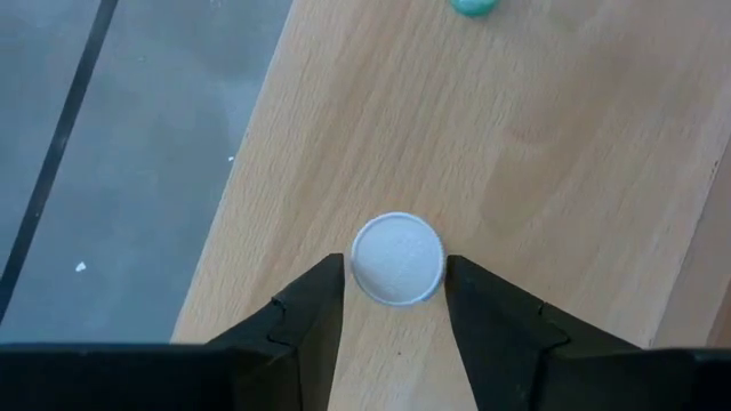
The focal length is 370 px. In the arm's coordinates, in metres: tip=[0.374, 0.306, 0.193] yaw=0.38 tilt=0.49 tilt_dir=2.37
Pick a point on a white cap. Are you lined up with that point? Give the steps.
White cap: pixel (396, 252)
Spot straight below the gripper: (402, 272)
Gap right in the picture ≈ 0.000 m
Gap up in the picture ≈ 0.005 m
Picture right, in the arm's axes = (cos(yaw), sin(yaw)) = (cos(0.38), sin(0.38)) = (0.929, 0.371)
Picture up, in the arm's axes = (-sin(yaw), cos(yaw)) = (-0.371, 0.929)
Move = gap right · picture right + gap up · picture up = 0.000 · (0.929, 0.371) + 0.005 · (-0.371, 0.929) = (-0.002, 0.005) m
Goal = tip + move = (0.374, 0.306) + (-0.002, 0.005) = (0.372, 0.311) m
Length of the move = √((-0.002)² + 0.005²) = 0.005 m
Lined up (within 0.02 m)? 0.005 < 0.02, so yes
